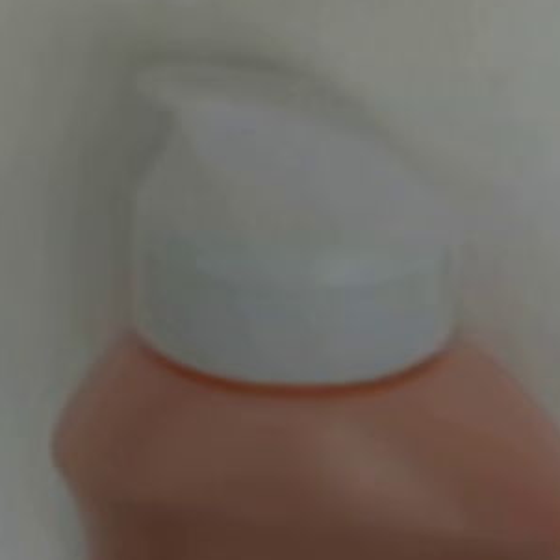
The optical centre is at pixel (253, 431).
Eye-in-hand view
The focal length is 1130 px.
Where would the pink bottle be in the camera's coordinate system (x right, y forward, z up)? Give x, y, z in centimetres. 0.7, 9.8, -0.7
